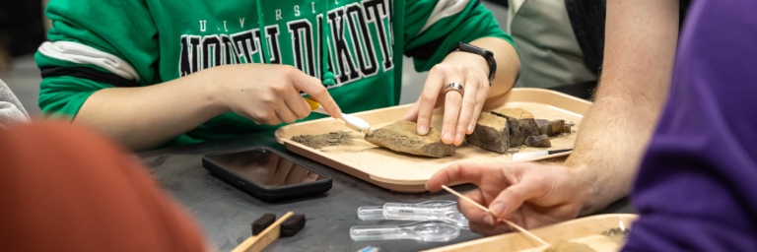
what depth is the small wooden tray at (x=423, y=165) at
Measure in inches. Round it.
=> Approx. 30in.
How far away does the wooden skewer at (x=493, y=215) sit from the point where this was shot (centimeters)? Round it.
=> Approx. 58cm.
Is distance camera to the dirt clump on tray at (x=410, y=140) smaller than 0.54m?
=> Nope.
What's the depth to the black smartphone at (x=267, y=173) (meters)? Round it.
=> Approx. 0.70m.
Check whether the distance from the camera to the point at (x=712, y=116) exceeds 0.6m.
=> Nope.
